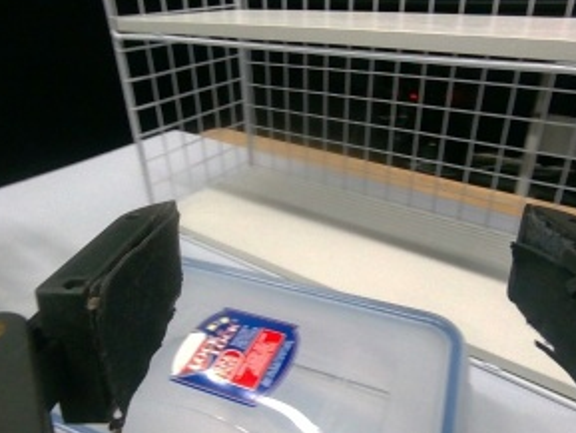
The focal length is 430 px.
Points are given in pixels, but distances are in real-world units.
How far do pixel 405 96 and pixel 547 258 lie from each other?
1.410 feet

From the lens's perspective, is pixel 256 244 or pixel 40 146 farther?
pixel 40 146

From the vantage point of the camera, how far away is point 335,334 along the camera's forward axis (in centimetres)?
21.7

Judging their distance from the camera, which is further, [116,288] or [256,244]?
[256,244]

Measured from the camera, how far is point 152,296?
0.276ft

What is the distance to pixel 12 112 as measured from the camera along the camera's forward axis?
0.624 meters

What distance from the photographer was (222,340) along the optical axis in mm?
215

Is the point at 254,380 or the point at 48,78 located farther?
the point at 48,78

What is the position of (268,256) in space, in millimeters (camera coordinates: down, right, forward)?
(34, -17, 375)

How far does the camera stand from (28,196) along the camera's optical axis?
1.730 feet

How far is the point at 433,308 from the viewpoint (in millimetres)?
308

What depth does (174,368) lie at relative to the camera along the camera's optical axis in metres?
0.202

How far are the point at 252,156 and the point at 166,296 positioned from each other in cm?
48.2

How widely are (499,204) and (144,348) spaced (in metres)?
0.449

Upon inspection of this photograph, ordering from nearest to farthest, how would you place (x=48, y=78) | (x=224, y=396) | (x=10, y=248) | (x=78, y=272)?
1. (x=78, y=272)
2. (x=224, y=396)
3. (x=10, y=248)
4. (x=48, y=78)

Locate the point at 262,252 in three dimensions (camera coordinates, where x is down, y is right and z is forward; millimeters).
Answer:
(31, -22, 381)

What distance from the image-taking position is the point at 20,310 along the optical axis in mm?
345

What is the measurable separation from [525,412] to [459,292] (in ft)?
0.307

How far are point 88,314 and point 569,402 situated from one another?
28.4 cm

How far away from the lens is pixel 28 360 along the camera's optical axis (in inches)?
2.19

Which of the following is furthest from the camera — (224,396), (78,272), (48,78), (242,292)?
(48,78)

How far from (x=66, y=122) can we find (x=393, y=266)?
1.917 feet

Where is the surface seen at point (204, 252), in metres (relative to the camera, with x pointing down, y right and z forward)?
(0.034, -0.078, 0.410)
